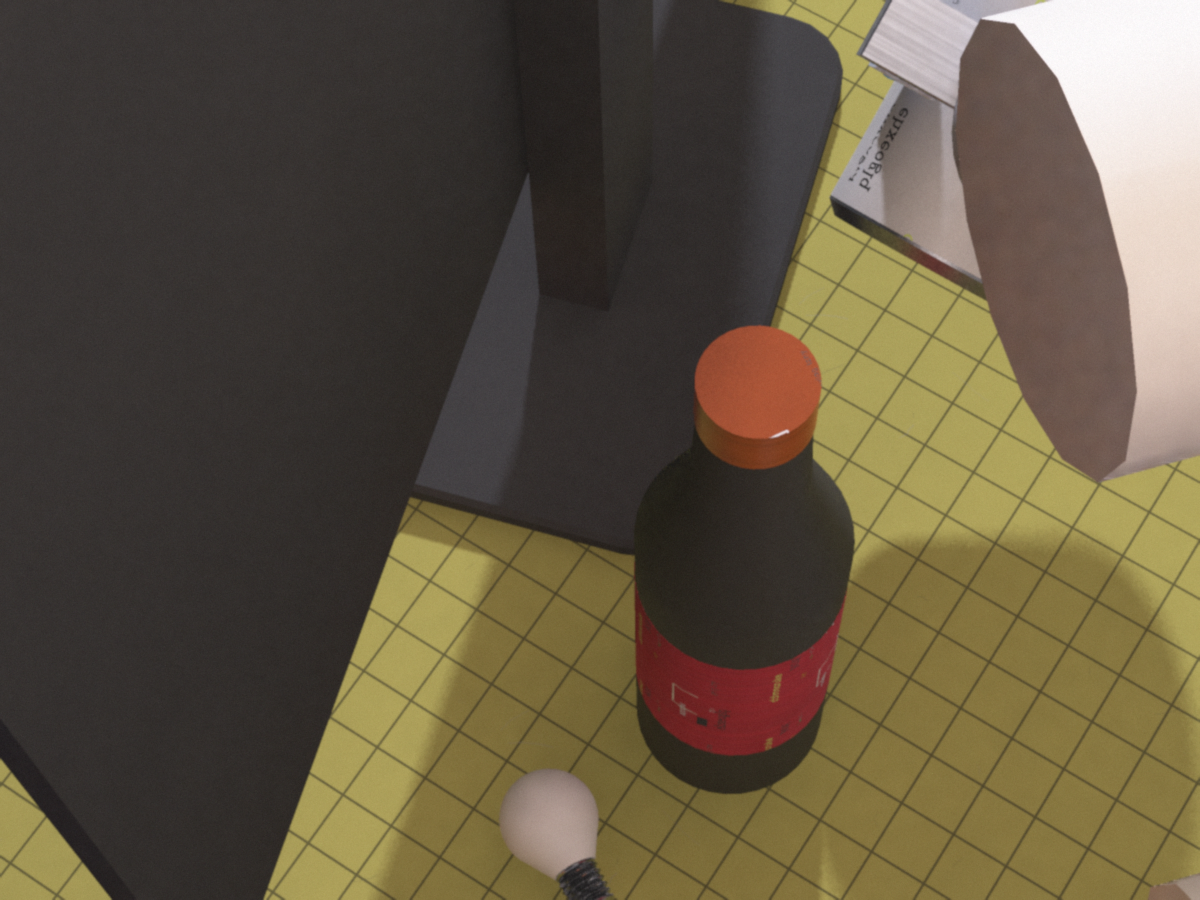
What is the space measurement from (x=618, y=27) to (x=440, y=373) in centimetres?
11.5

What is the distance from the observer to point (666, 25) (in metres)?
0.877

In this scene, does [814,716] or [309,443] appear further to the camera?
[814,716]

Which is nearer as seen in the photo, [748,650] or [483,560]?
[748,650]

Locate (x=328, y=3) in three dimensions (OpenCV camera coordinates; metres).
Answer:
(-0.058, -0.095, 0.511)

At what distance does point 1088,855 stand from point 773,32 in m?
0.318

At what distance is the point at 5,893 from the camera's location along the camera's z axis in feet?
2.470

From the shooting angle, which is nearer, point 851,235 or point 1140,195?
point 1140,195

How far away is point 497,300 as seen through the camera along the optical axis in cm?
82.9

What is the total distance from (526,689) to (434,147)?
21.4cm

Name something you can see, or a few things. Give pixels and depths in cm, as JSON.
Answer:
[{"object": "bottle", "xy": [741, 573], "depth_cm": 61.9}]

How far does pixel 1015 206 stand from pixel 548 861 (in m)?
0.293

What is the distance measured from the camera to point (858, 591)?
31.14 inches

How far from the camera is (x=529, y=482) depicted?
2.622ft

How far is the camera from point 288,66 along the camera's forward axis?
0.496m

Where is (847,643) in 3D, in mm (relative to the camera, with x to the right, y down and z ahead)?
(81, 63, 783)

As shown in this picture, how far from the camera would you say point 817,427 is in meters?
0.817

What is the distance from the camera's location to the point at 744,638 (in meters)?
0.637
